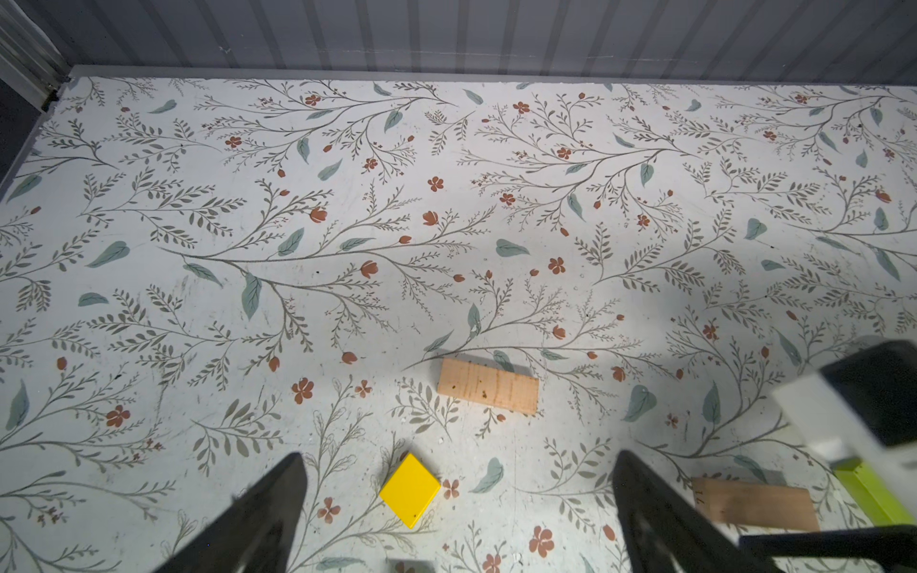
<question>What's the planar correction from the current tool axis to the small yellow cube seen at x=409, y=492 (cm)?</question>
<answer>The gripper should go 3.1 cm to the left and 12.1 cm down.</answer>
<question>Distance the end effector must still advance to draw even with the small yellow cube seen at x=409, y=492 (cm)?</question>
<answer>Still 7.2 cm.</answer>
